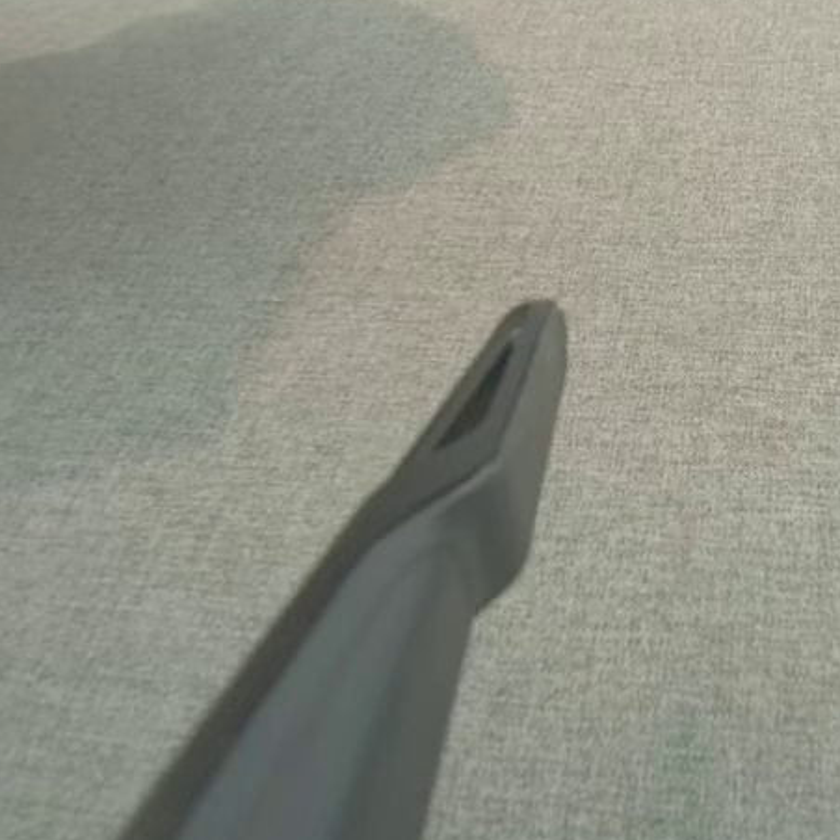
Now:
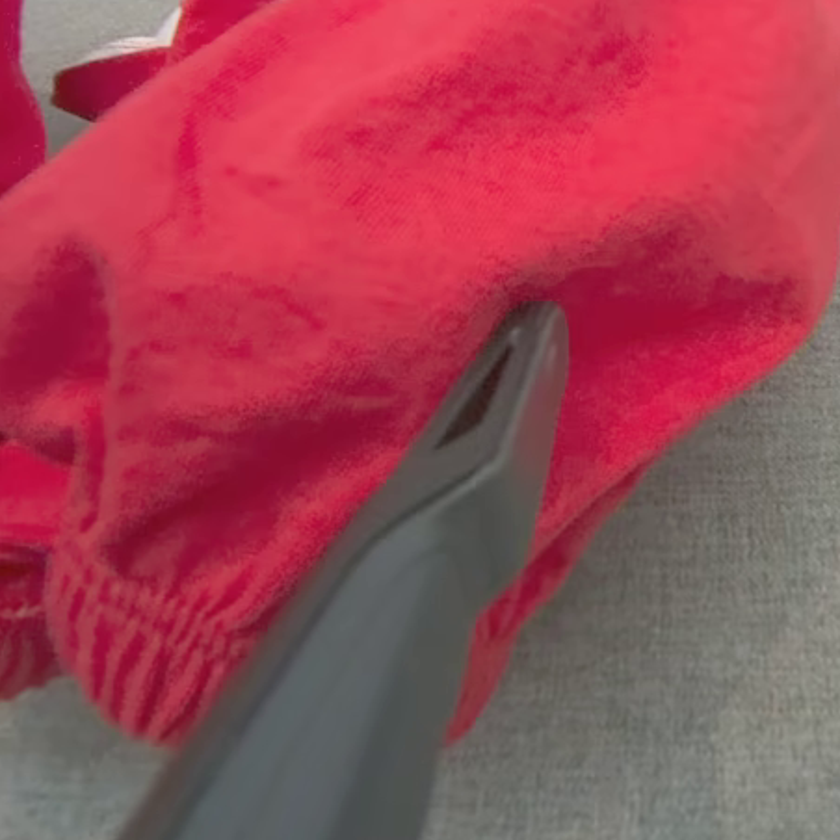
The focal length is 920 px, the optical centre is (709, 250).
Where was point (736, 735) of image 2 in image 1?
[833, 729]
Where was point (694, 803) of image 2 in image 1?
[793, 788]
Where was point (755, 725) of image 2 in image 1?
out of view
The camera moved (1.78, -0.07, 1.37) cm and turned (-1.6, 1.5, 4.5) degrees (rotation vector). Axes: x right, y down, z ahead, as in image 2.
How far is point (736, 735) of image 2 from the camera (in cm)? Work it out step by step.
Same point in image 1: (833, 729)
Lens distortion: small
Without the rotation = (833, 729) rotated by (1.6, -1.5, -4.5) degrees = (843, 685)
Shift in x = 843 − 736 = 107 px
Pixels from centre = 843 − 709 = 134 px
Depth = (focal length × move right − pixels from centre × move ahead) ÷ shift = (920 × 1.78 − 134 × 1.37) ÷ 107 = (1637.6 − 183.58) ÷ 107 = 1454.02 ÷ 107 = 13.6 cm
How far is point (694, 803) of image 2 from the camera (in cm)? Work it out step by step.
Same point in image 1: (793, 788)
Lens distortion: small
Without the rotation = (793, 788) rotated by (1.6, -1.5, -4.5) degrees = (808, 746)
Shift in x = 808 − 694 = 114 px
Pixels from centre = 808 − 709 = 99 px
Depth = (focal length × move right − pixels from centre × move ahead) ÷ shift = (920 × 1.78 − 99 × 1.37) ÷ 114 = (1637.6 − 135.63) ÷ 114 = 1501.97 ÷ 114 = 13.2 cm
